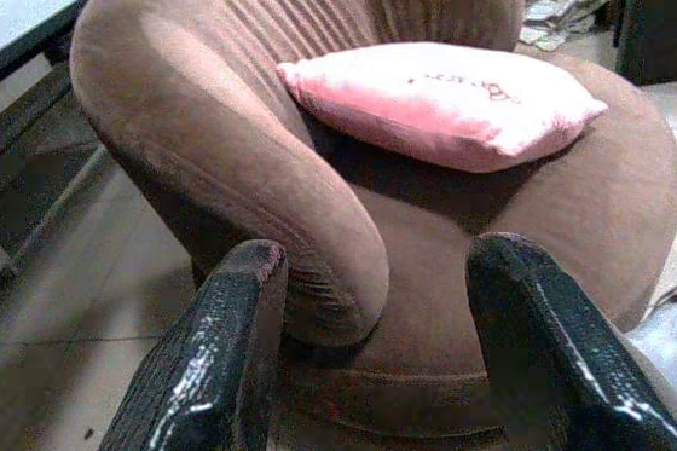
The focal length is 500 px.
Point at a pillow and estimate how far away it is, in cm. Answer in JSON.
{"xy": [457, 107], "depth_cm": 56.3}
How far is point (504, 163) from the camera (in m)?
0.53
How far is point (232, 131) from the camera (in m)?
0.46
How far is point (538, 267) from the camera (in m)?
0.08
